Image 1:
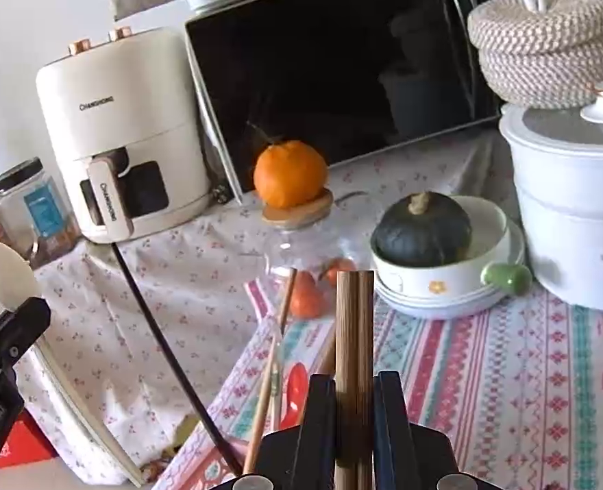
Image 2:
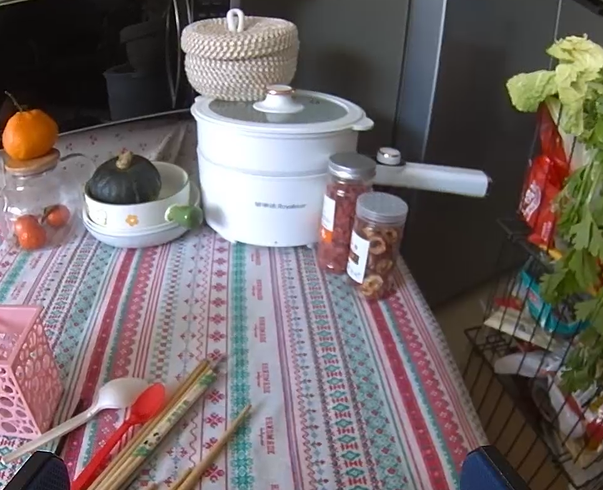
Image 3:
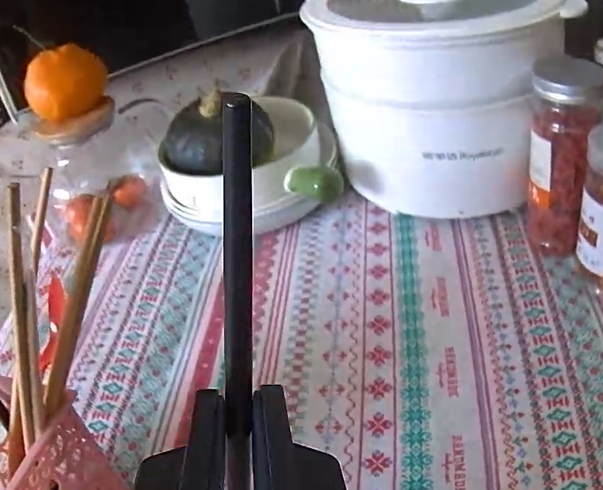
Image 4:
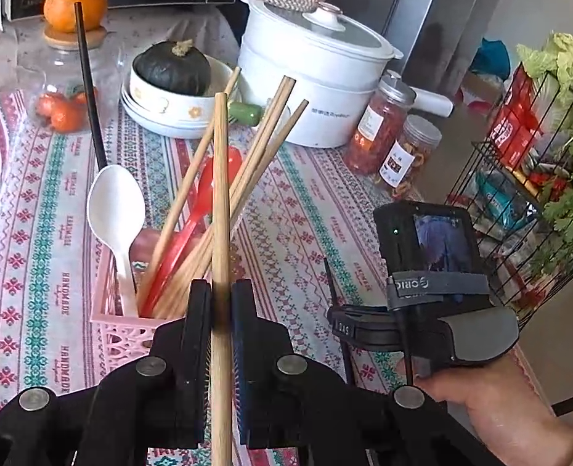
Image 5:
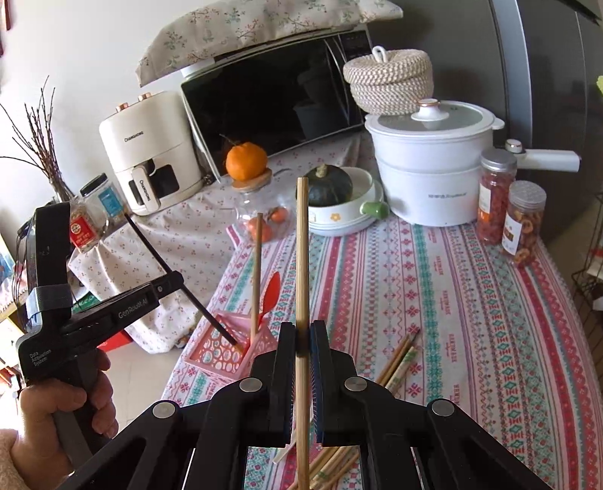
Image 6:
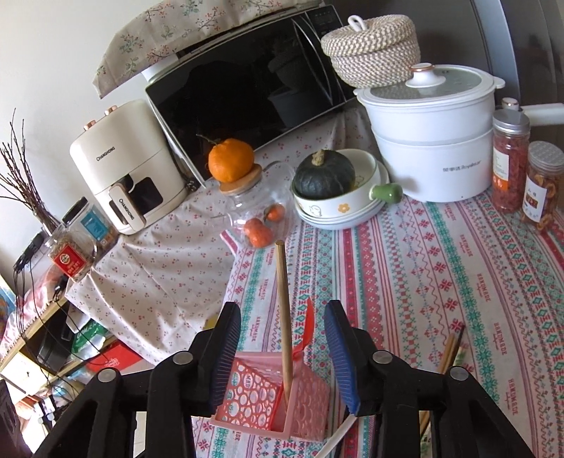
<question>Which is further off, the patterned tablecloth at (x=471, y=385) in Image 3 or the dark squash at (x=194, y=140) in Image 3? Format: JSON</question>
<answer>{"estimate": "dark squash"}</answer>
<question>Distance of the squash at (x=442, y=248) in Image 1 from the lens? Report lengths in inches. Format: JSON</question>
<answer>{"estimate_in": 19.7}</answer>
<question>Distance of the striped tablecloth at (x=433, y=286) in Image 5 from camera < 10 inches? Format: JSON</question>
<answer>{"estimate": false}</answer>
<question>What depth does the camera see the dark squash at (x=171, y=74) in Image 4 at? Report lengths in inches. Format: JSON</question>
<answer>{"estimate_in": 16.9}</answer>
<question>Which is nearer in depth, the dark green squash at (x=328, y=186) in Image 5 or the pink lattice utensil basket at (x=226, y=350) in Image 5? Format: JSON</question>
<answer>{"estimate": "pink lattice utensil basket"}</answer>
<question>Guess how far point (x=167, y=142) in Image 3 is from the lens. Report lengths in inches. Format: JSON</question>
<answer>{"estimate_in": 20.6}</answer>
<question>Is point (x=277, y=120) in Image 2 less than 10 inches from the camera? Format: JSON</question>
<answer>{"estimate": false}</answer>
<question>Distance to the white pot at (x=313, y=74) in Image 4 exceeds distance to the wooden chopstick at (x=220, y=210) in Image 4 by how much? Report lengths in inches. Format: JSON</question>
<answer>{"estimate_in": 13.0}</answer>
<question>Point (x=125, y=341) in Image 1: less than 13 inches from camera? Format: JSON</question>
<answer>{"estimate": false}</answer>
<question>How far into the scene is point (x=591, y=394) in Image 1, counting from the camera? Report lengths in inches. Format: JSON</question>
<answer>{"estimate_in": 14.6}</answer>
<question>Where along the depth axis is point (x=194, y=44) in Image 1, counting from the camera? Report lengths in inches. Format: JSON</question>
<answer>{"estimate_in": 23.3}</answer>
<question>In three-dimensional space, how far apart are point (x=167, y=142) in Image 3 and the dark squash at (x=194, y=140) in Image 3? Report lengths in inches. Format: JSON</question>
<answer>{"estimate_in": 1.4}</answer>
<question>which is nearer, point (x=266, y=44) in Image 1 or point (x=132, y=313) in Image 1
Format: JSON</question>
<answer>{"estimate": "point (x=266, y=44) in Image 1"}</answer>
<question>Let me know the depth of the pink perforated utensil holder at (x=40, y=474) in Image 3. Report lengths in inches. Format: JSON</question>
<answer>{"estimate_in": 10.0}</answer>
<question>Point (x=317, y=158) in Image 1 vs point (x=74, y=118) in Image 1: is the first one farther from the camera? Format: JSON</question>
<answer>{"estimate": false}</answer>
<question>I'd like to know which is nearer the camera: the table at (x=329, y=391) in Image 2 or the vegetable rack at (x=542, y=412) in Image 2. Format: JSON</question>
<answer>{"estimate": "table"}</answer>
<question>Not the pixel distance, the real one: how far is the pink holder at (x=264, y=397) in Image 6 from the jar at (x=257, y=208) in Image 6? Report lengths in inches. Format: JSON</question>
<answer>{"estimate_in": 13.0}</answer>
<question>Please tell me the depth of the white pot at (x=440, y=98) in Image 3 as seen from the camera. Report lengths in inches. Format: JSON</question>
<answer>{"estimate_in": 16.4}</answer>
